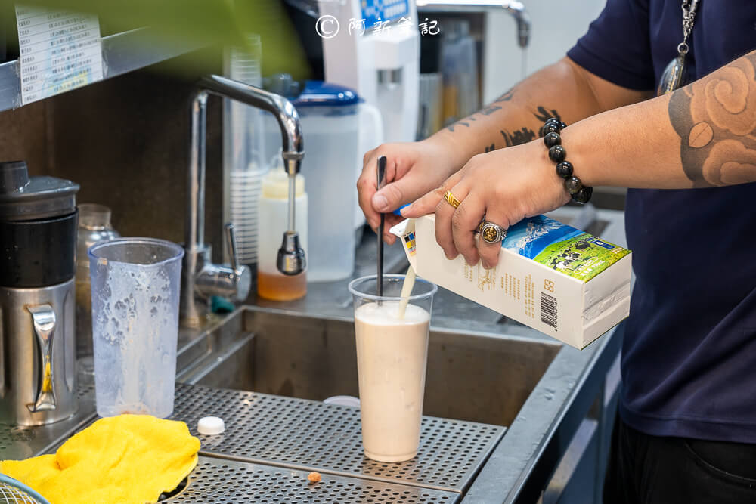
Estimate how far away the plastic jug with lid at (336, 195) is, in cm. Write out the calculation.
Edge pixels: (329, 83), (347, 279)
Actual span ≈ 27.7 cm
Span in the image = √((347 - 329)² + (279 - 83)²) = 197 px
Focal length ≈ 1630 px
Depth = focal length · actual span / span in the image = 1630 · 27.7 / 197 = 229.2 cm
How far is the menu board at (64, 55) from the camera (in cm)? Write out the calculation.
Edge pixels: (24, 6), (24, 105)
Actual span ≈ 9.7 cm
Span in the image = 105 - 6 = 99 px
Depth = focal length · actual span / span in the image = 1630 · 9.7 / 99 = 159.7 cm
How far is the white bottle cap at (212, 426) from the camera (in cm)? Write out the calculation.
Edge pixels: (196, 426), (225, 426)
Actual span ≈ 3.1 cm
Span in the image = 225 - 196 = 29 px
Depth = focal length · actual span / span in the image = 1630 · 3.1 / 29 = 174.2 cm
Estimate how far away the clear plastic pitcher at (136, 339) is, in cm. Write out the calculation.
Edge pixels: (136, 237), (132, 414)
Actual span ≈ 19.1 cm
Span in the image = √((136 - 132)² + (414 - 237)²) = 177 px
Depth = focal length · actual span / span in the image = 1630 · 19.1 / 177 = 175.9 cm
